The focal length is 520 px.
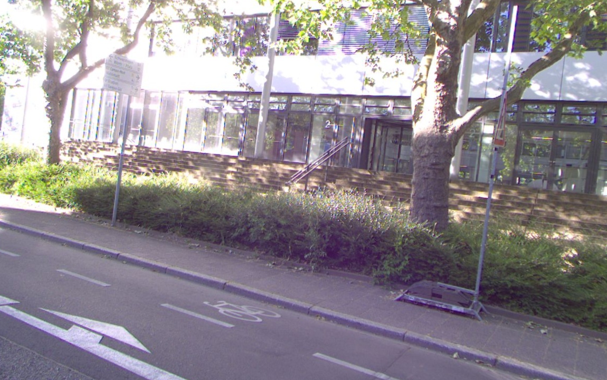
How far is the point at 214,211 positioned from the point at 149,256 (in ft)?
6.86

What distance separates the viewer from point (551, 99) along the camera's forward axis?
19227 millimetres

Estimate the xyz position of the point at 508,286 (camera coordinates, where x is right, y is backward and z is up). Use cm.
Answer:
(288, -762, -131)

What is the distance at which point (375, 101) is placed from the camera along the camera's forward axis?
27.5 m

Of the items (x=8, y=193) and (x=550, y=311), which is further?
(x=8, y=193)

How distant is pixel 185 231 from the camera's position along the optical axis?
1054 centimetres

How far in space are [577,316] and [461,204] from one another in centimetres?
803

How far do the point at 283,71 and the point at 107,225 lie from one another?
49.4ft

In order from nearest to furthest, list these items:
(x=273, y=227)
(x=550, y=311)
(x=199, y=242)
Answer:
(x=550, y=311)
(x=273, y=227)
(x=199, y=242)

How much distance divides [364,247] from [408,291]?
1.11 m

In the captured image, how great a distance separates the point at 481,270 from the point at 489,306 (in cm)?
67

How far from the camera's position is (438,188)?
28.8 ft

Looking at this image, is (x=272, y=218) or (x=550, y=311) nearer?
(x=550, y=311)

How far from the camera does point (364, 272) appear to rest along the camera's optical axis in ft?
28.2

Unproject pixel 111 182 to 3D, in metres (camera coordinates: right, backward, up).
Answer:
(-4.71, -12.43, 0.18)

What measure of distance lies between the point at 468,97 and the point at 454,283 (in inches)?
405

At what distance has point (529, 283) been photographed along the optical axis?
7.60 metres

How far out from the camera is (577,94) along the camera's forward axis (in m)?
18.9

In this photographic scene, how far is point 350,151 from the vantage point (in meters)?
22.9

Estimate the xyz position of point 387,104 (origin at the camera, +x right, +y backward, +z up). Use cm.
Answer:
(431, -2721, 427)

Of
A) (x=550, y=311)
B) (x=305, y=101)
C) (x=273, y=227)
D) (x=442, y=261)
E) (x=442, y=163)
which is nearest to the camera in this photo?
(x=550, y=311)

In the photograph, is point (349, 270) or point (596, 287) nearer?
point (596, 287)

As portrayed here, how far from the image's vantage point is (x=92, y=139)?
94.2 feet
